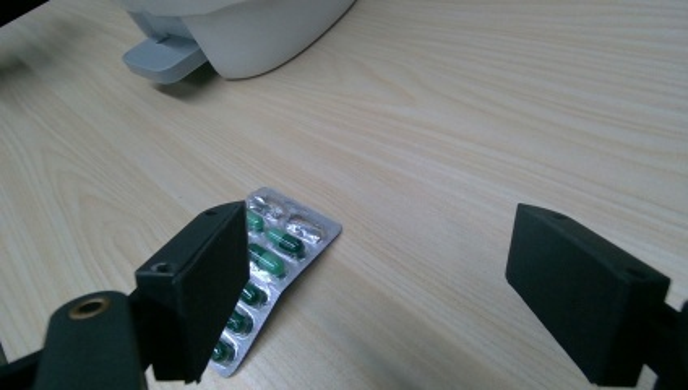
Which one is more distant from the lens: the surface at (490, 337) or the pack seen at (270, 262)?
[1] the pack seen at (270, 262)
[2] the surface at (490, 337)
[1] the pack seen at (270, 262)
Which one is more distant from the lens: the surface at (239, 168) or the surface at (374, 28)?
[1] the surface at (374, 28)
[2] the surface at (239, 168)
[1] the surface at (374, 28)
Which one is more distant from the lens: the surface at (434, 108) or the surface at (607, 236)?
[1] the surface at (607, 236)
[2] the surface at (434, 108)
[2] the surface at (434, 108)
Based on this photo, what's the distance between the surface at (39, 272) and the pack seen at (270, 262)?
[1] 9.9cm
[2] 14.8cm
[2] 14.8cm
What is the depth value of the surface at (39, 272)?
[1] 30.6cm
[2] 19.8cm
[2] 19.8cm
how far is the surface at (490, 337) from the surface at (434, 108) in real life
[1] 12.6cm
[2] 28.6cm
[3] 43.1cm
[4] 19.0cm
[1] 12.6cm
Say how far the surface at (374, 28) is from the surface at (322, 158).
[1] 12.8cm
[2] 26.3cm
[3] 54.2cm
[1] 12.8cm
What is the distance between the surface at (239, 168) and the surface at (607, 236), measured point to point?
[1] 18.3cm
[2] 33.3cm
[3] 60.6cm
[1] 18.3cm
